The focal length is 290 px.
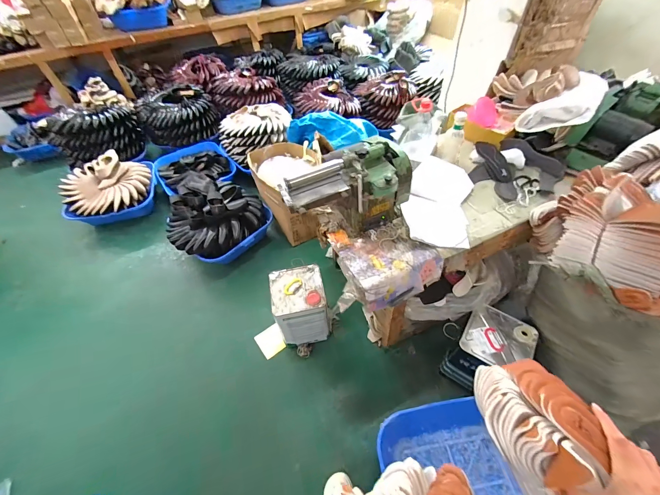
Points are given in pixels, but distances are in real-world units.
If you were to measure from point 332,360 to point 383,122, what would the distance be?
1822 mm

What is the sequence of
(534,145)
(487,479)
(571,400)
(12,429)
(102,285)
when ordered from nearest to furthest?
1. (571,400)
2. (487,479)
3. (534,145)
4. (12,429)
5. (102,285)

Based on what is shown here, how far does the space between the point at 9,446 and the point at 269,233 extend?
1581 millimetres

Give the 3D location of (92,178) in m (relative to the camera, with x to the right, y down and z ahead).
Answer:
(-1.529, -0.442, 1.834)

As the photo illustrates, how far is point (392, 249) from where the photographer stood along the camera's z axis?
93.0 centimetres

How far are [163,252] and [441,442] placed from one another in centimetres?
182.1

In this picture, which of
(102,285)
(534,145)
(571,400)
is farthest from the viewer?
(102,285)

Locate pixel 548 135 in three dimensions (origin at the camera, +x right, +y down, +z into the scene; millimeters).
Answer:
(857, -440, 1121)

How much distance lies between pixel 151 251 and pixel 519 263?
212.2 centimetres

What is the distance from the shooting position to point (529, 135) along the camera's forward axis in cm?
117.2

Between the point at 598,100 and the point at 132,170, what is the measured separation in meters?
2.459

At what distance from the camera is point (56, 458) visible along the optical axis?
1291 mm

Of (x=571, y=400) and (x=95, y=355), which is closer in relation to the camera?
(x=571, y=400)

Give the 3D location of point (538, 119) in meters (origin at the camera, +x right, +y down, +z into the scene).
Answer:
(0.798, -0.490, 1.096)

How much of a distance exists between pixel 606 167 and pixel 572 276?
39.4cm

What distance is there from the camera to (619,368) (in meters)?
0.885

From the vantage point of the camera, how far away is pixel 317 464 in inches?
44.61

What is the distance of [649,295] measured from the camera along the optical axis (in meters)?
0.693

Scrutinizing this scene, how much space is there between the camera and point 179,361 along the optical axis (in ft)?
5.516

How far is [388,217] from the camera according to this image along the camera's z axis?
974 mm

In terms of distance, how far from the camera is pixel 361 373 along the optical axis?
4.526 feet

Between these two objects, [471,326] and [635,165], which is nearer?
[635,165]

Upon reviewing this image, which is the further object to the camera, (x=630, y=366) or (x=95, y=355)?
(x=95, y=355)
